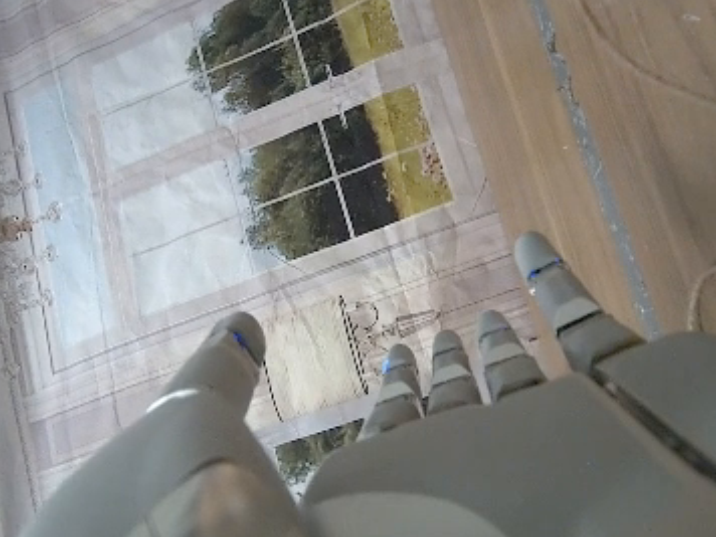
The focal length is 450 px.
Q1. the surface at (513, 222) further than 300 mm from cam
a) No
b) Yes
A1. b

Q2. Is it the surface at (606, 39) or the surface at (461, 284) that's closer to the camera?
a) the surface at (606, 39)
b) the surface at (461, 284)
A2. a

Q3. What's the range from the camera to the surface at (270, 13)?
a) 615 mm
b) 2273 mm
c) 1182 mm
A3. a

Q4. Length of the straight line joining the surface at (606, 39) and the surface at (513, 222)?
a) 264 mm
b) 481 mm
c) 145 mm
A4. a

Q5. Estimate the camera's range to the surface at (65, 385).
a) 815 mm
b) 572 mm
A5. b

Q6. How far away does the surface at (419, 137) sit from the point where this was shot?
a) 236 mm
b) 363 mm
c) 556 mm
A6. c

Q7. From the camera, how far is the surface at (198, 119)?
a) 164 mm
b) 605 mm
c) 315 mm
d) 85 mm
A7. b

